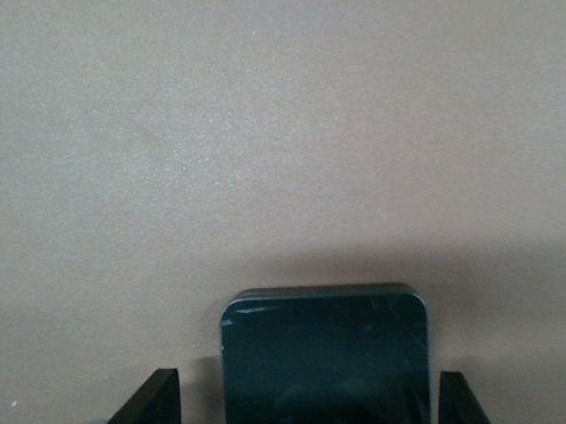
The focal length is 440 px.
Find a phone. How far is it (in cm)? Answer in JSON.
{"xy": [328, 413], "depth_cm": 15.4}
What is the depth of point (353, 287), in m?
0.162
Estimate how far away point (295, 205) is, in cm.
16.6
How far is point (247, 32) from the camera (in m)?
0.165
